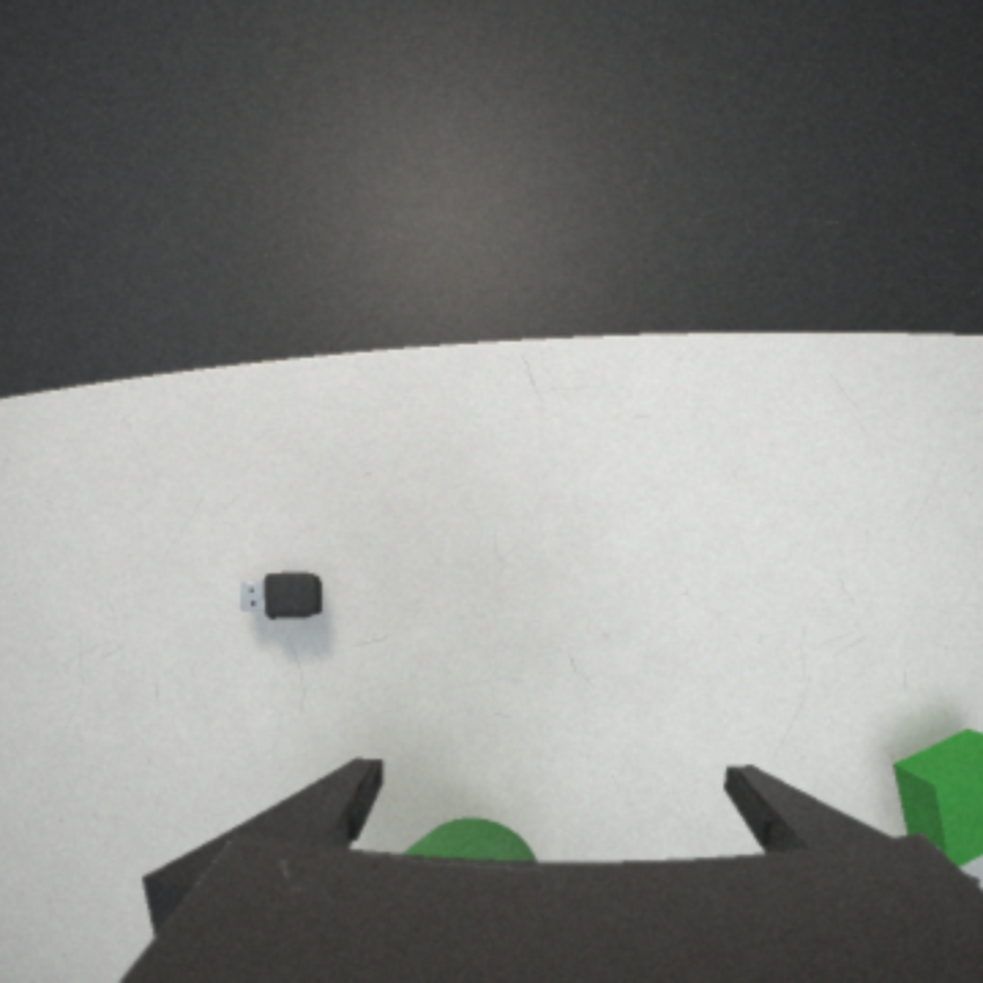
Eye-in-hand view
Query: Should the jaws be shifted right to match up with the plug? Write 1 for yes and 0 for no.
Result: 0
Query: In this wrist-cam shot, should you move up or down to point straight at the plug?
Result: up
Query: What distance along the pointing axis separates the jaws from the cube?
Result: approx. 45 mm
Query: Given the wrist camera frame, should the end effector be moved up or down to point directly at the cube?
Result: down
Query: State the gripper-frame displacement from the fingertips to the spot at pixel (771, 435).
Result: right: 90 mm / up: 85 mm / forward: 112 mm
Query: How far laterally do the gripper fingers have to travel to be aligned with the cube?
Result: right: 151 mm
